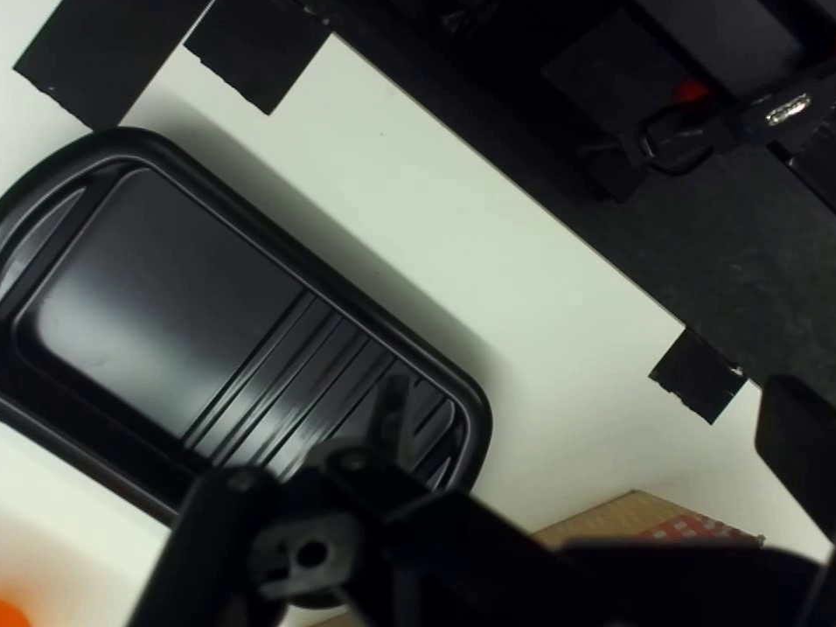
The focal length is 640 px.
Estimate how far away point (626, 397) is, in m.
0.360
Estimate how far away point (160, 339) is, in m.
0.327
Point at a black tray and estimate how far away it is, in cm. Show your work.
Pixel: (159, 337)
Edge pixels: (118, 493), (306, 250)
Size in the image = √((306 − 118)² + (493 − 250)²) = 307 px
True size ≈ 15.0 cm
Distance = focal length × true size / size in the image = 640 × 15.0 / 307 = 31.3 cm
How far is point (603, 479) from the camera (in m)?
0.368
